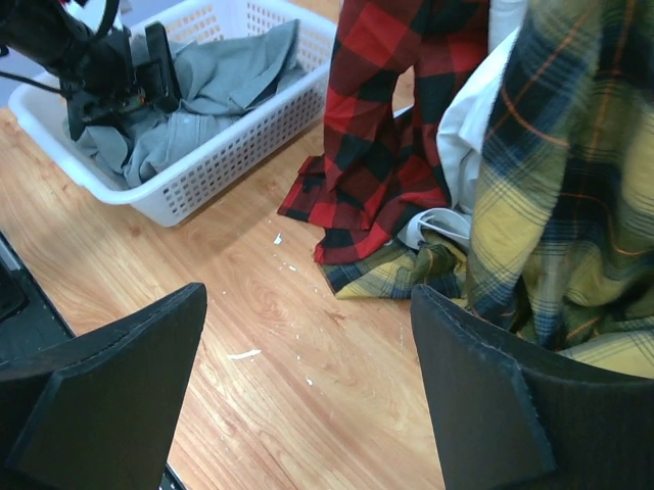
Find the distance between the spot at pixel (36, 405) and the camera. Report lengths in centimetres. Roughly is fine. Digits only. 6
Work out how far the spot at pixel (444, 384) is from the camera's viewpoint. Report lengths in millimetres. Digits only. 110
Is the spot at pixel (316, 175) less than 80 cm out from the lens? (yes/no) yes
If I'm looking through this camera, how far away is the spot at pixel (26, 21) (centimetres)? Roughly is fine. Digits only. 33
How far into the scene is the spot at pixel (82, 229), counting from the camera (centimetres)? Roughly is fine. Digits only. 48
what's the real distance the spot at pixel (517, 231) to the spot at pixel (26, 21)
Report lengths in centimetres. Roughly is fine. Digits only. 42
